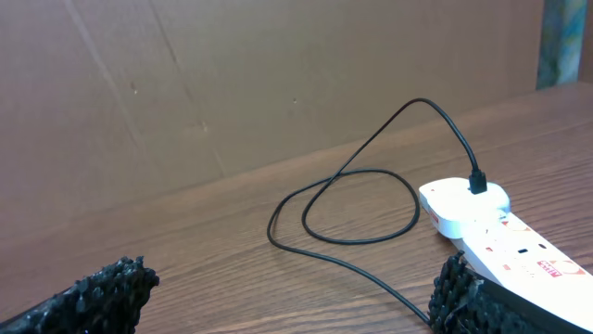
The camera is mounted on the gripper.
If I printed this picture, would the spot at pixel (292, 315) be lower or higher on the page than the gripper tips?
lower
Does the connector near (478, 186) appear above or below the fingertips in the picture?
above
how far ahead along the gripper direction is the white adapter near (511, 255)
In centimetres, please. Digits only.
13.0
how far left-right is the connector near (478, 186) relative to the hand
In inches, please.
right: 7.1
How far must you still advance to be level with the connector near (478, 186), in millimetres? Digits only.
189
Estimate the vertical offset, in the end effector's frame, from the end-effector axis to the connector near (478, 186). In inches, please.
down: 2.8
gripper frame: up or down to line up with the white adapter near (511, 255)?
down
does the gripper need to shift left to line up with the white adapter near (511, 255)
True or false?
false
